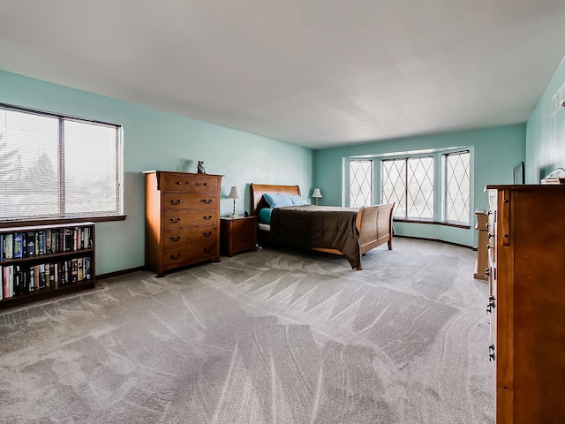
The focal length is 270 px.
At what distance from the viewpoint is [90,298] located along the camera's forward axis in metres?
2.84

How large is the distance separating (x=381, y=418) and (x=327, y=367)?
17.5 inches

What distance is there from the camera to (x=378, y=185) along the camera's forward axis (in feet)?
23.1

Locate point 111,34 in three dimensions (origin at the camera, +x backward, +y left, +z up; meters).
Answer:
(-2.05, 1.32, 1.37)

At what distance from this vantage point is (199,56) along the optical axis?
2.38 m

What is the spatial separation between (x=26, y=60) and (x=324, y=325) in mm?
3666

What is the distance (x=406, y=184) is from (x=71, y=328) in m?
6.79

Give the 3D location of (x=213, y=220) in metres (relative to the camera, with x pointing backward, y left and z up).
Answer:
(-4.21, 1.10, -0.13)

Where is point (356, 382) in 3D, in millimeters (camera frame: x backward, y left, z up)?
(-1551, -431, -998)

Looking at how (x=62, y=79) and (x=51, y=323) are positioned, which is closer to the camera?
(x=51, y=323)

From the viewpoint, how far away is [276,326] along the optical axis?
223 centimetres

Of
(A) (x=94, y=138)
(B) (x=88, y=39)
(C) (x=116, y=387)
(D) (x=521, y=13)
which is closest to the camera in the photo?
(C) (x=116, y=387)

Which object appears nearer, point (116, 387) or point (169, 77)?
point (116, 387)

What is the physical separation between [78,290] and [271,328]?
237 centimetres

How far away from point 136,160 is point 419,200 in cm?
605

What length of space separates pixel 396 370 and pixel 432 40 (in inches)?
96.1

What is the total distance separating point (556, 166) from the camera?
2.61 metres

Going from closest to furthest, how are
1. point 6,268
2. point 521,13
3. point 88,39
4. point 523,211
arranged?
point 523,211
point 521,13
point 88,39
point 6,268

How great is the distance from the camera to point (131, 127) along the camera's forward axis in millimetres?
3723

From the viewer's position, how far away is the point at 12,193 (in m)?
2.83

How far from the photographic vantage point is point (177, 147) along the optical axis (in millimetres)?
4254

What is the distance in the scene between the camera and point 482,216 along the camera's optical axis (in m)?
3.59

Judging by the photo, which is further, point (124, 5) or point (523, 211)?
point (124, 5)
